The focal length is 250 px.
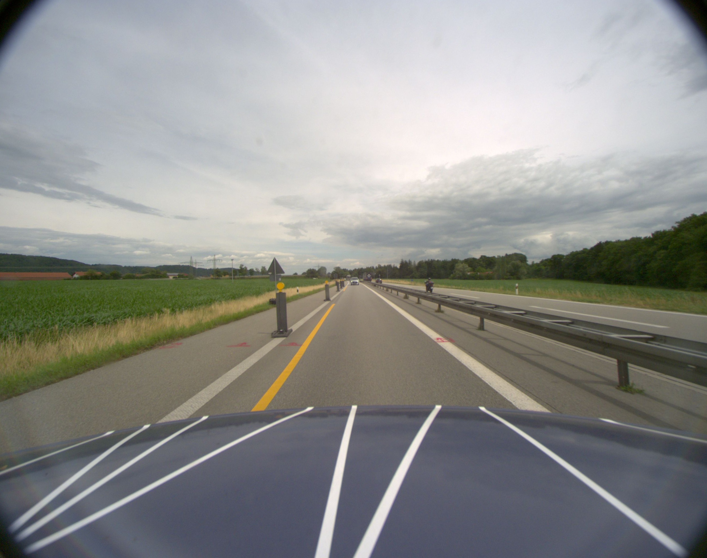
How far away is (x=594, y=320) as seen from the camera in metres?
10.0

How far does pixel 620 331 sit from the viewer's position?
7.97 m

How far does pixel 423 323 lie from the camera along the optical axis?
889 centimetres

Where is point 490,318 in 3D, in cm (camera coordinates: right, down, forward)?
(346, 94, 634)

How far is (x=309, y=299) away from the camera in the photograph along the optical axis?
68.3ft

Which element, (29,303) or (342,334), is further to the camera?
(29,303)

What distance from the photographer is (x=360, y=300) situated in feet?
60.4

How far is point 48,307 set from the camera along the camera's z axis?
2433 cm

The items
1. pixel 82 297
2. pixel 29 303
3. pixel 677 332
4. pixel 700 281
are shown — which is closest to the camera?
pixel 677 332

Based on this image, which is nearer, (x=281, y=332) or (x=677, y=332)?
(x=281, y=332)

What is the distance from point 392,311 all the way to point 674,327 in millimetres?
9853

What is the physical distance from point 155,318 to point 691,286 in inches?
5185

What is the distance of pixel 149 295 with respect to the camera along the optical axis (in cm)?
3871

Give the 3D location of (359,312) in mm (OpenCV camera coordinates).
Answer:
(250, 1494, 12116)

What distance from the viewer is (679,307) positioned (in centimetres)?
1467

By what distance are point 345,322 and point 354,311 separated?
3181mm

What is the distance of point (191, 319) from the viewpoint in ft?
65.2

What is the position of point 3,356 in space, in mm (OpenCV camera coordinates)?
(-14247, 3024, 10077)

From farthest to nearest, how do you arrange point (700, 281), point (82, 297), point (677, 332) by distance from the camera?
point (700, 281), point (82, 297), point (677, 332)

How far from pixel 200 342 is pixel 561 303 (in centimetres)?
1950

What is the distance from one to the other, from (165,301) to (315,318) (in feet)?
99.5

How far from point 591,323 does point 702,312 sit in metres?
8.43

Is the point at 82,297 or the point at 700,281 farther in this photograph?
the point at 700,281
